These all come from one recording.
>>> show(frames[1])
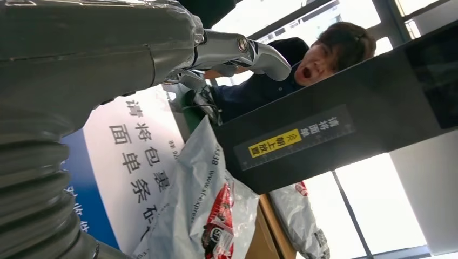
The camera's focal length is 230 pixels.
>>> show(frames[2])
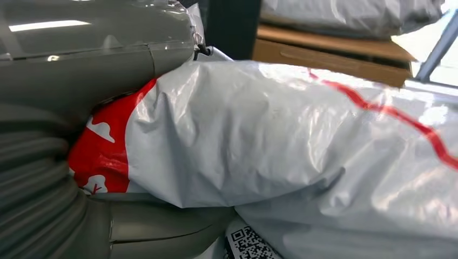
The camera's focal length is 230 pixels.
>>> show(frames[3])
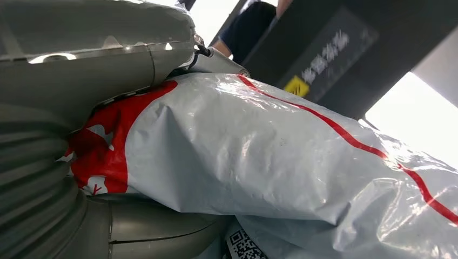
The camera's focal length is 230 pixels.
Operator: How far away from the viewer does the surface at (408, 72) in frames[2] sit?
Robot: From the lens, the surface at (408, 72) in frames[2] is about 25 centimetres away.
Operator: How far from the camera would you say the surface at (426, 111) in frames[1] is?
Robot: The depth of the surface at (426, 111) in frames[1] is 33 centimetres.
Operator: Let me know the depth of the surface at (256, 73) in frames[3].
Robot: The surface at (256, 73) in frames[3] sits 27 centimetres from the camera.
